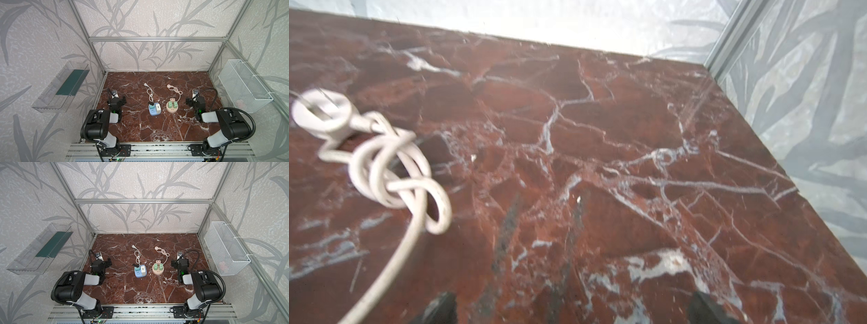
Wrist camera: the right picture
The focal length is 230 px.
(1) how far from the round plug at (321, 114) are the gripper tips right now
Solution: I'd put it at 0.231 metres.
